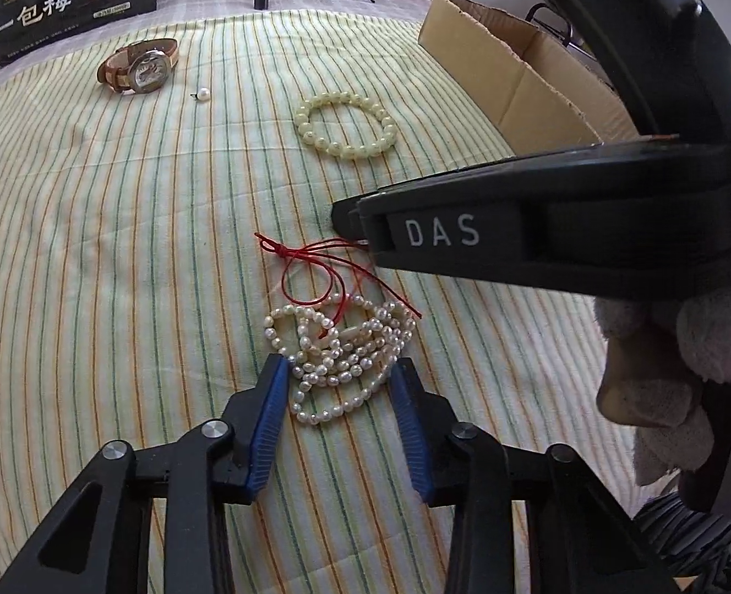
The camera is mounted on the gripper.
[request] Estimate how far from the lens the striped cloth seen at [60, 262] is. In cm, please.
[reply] The striped cloth seen at [60, 262] has a depth from the camera of 10.4 cm.
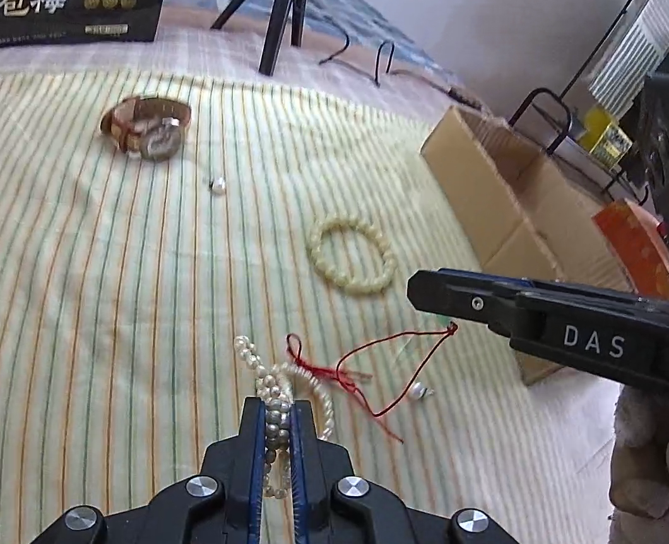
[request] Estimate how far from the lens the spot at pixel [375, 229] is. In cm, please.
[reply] The spot at pixel [375, 229] has a depth from the camera of 26.3 cm.
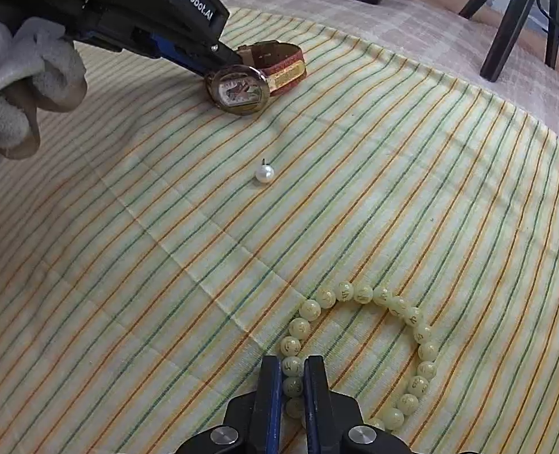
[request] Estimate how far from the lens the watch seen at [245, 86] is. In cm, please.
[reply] The watch seen at [245, 86] has a depth from the camera of 18.0 cm.
